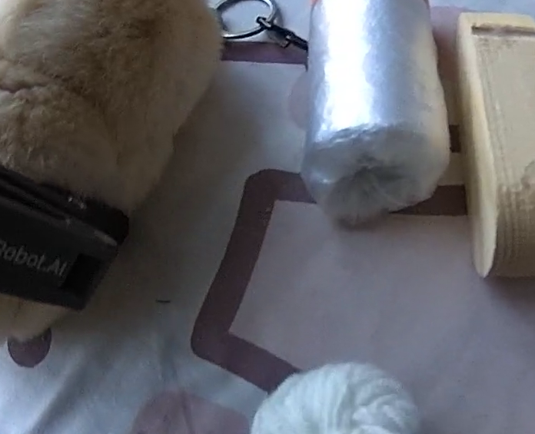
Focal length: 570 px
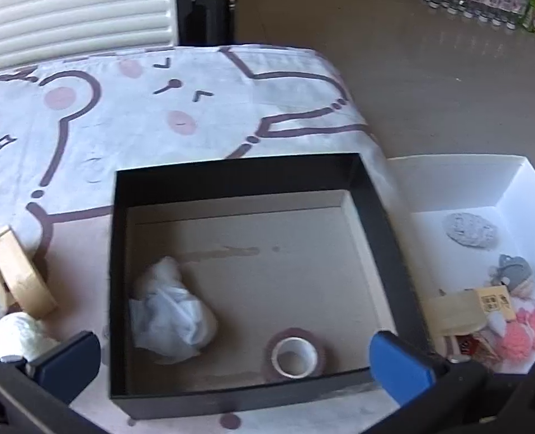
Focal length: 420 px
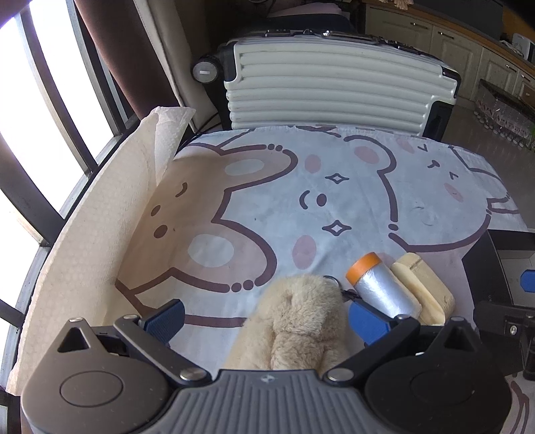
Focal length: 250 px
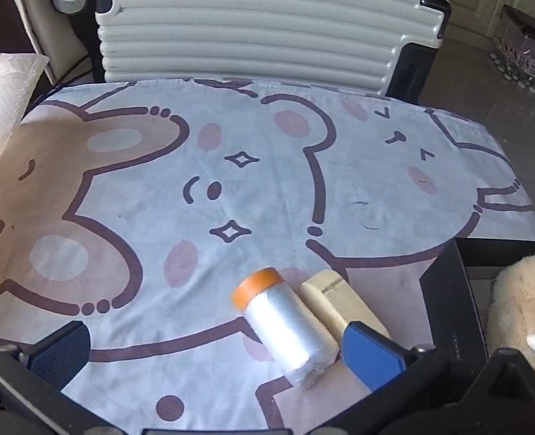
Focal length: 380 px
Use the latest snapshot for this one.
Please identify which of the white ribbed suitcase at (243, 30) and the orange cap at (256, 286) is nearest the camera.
The orange cap.
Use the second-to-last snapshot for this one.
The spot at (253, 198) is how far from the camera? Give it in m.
0.37 m.
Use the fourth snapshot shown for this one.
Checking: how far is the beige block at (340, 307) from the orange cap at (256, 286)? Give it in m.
0.07 m.
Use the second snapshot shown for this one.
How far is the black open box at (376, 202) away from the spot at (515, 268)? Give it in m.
0.36 m.
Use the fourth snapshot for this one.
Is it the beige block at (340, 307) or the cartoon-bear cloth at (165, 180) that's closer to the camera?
The beige block.
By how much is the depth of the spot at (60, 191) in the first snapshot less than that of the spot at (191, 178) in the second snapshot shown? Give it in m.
0.17 m.
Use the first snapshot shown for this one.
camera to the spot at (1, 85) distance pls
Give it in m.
0.16 m.
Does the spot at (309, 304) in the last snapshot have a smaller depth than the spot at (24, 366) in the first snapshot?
Nope.
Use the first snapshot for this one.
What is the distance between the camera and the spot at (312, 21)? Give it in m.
0.20 m.
